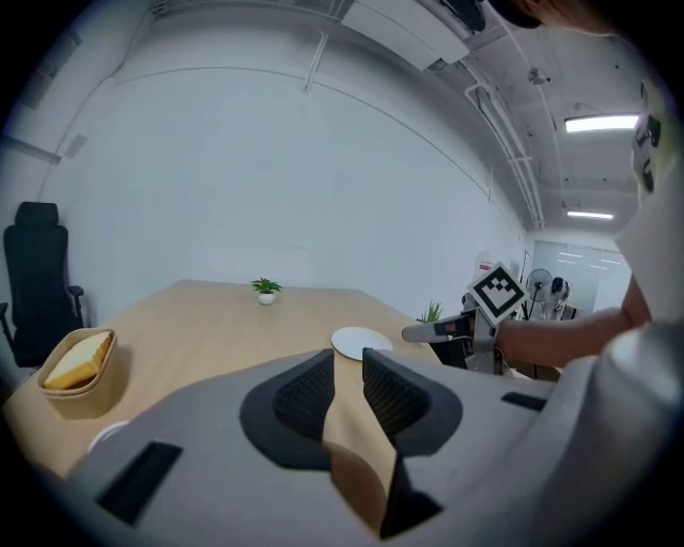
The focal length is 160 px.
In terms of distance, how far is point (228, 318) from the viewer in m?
0.390

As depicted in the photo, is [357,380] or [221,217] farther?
[221,217]

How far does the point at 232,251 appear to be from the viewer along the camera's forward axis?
2.422 feet

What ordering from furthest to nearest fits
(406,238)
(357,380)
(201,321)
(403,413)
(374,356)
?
(406,238) → (201,321) → (357,380) → (374,356) → (403,413)

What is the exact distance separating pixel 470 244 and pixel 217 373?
2.355 meters

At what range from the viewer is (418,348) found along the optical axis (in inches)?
15.58

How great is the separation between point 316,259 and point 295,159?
594mm

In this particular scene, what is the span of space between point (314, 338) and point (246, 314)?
0.771 ft

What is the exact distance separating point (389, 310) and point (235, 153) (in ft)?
3.720

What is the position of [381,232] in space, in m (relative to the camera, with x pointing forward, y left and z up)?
(1.087, -0.250, 0.271)

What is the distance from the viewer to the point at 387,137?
1.006 m

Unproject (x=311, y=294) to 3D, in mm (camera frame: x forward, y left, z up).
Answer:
(777, 164, -113)

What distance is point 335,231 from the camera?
952 millimetres

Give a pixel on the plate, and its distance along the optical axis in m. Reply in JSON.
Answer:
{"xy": [360, 342], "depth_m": 0.397}

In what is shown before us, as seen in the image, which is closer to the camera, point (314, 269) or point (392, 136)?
point (314, 269)

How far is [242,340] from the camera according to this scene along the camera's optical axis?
12.46 inches

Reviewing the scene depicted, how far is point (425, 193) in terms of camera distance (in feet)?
4.048

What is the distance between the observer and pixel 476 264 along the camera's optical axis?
184.7 centimetres
